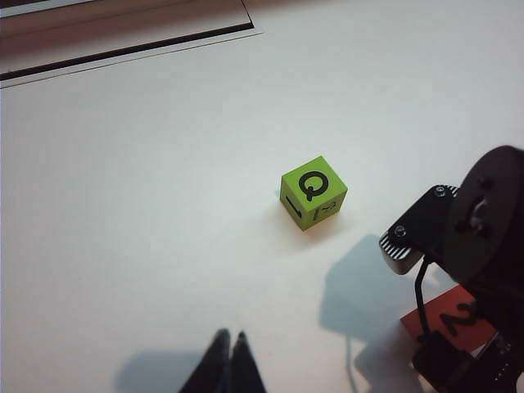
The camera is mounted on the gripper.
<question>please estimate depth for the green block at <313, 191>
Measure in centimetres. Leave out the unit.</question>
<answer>38.9</answer>
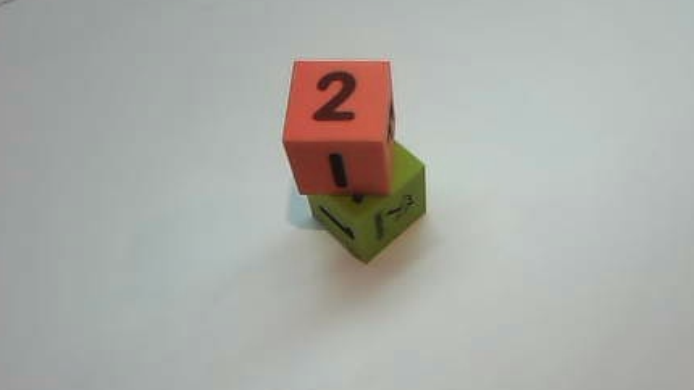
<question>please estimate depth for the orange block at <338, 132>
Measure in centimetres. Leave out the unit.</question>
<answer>36.0</answer>
